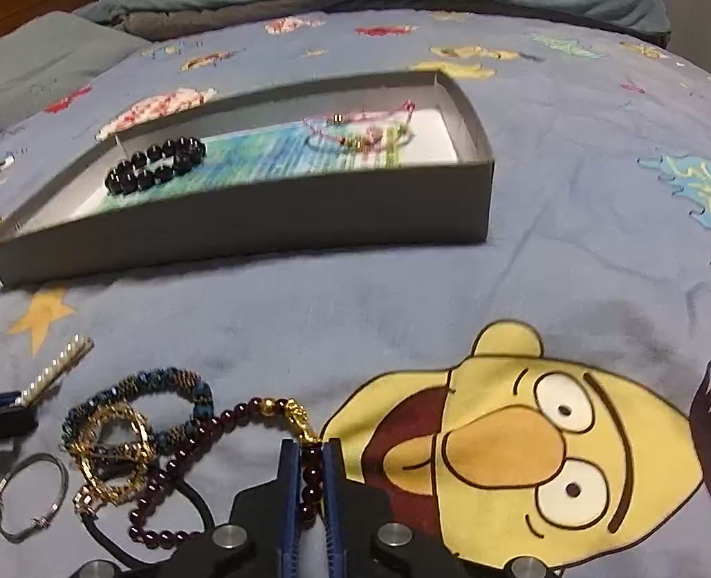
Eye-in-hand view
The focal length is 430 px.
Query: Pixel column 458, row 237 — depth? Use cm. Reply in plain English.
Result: Pixel column 458, row 237 appears at a camera distance of 17.1 cm.
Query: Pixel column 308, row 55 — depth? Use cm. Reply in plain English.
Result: Pixel column 308, row 55 appears at a camera distance of 58.3 cm.
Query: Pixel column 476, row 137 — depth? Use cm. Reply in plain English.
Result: Pixel column 476, row 137 appears at a camera distance of 19.0 cm.
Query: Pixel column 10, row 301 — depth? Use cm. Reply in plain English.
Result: Pixel column 10, row 301 appears at a camera distance of 20.3 cm.
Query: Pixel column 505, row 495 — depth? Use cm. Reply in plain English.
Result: Pixel column 505, row 495 appears at a camera distance of 10.3 cm.
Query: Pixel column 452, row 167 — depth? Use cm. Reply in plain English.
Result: Pixel column 452, row 167 appears at a camera distance of 15.2 cm.
